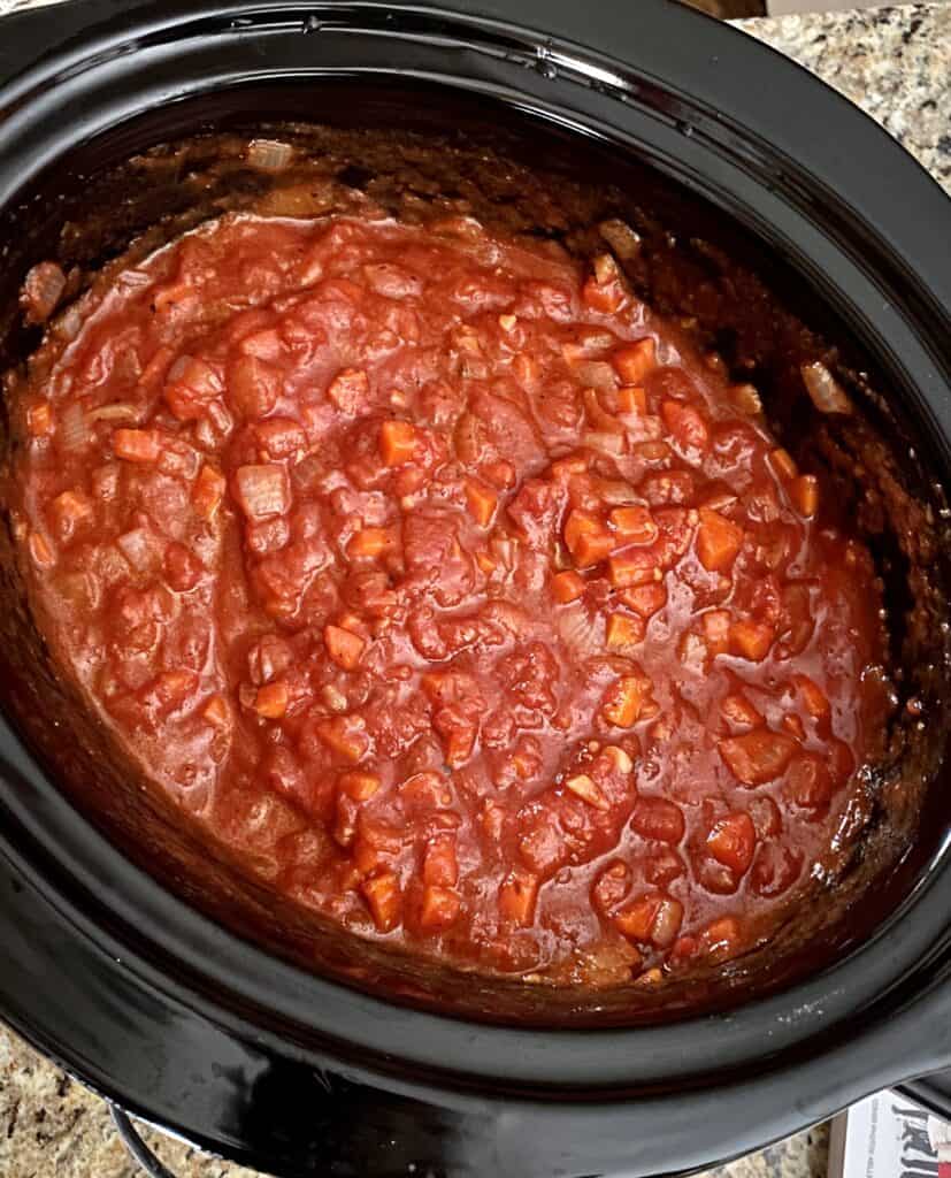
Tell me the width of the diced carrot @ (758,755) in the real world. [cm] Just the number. 1.6
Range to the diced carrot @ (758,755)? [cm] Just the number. 53.9
